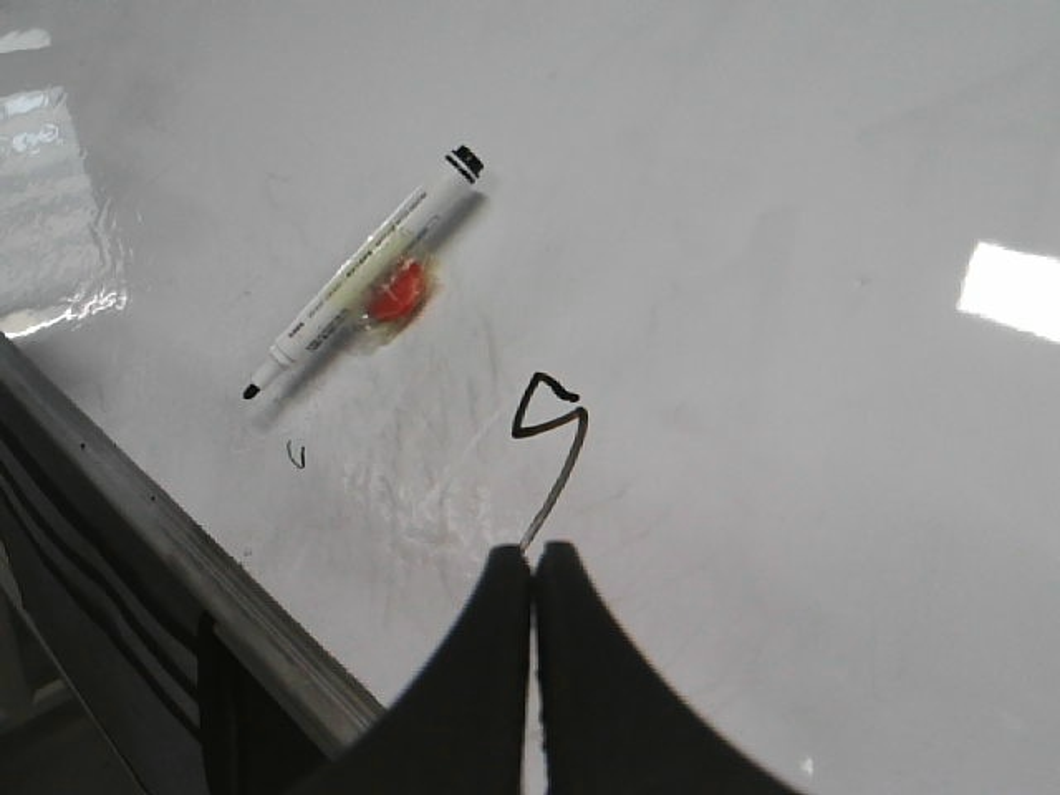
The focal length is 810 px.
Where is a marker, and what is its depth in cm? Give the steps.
Position in the image: (343, 298)
Edges: (273, 380), (475, 154)
Apparent size = √((475 - 273)² + (380 - 154)²) = 303 px
Actual size ≈ 12.9 cm
Distance from the camera = focal length · actual size / apparent size = 810 · 12.9 / 303 = 34.5 cm
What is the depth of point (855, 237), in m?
0.273
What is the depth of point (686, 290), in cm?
29.3
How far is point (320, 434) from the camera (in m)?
0.344
